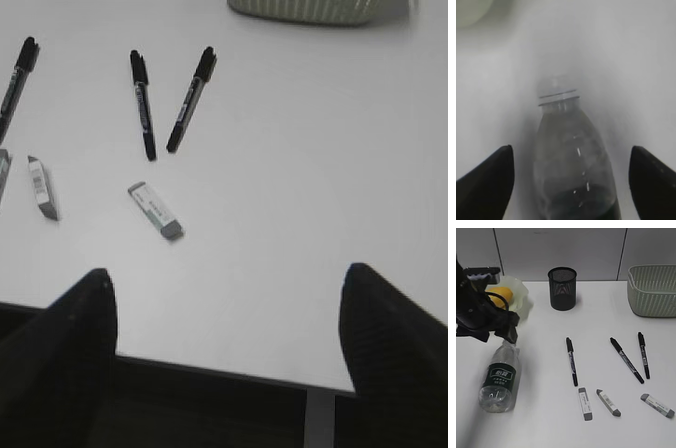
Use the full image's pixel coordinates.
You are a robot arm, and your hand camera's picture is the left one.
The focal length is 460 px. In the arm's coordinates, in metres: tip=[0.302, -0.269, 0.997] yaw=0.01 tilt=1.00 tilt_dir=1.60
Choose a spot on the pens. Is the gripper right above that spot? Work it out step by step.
Pens: pixel (141, 103)
Going straight down, the gripper lands at: (236, 423)
Gap right in the picture ≈ -0.084 m
Gap up in the picture ≈ 0.273 m
Picture right, in the arm's axes = (cos(yaw), sin(yaw)) = (cos(0.01), sin(0.01)) = (1.000, 0.010)
Picture up, in the arm's axes = (-sin(yaw), cos(yaw)) = (-0.010, 1.000)
Move = gap right × picture right + gap up × picture up = -0.084 × (1.000, 0.010) + 0.273 × (-0.010, 1.000) = (-0.087, 0.272) m
Goal = tip + move = (0.302, -0.269) + (-0.087, 0.272) = (0.215, 0.003) m
Length of the move = √((-0.087)² + 0.272²) = 0.286 m
Lined up (within 0.02 m)? 0.286 ≥ 0.02, so no
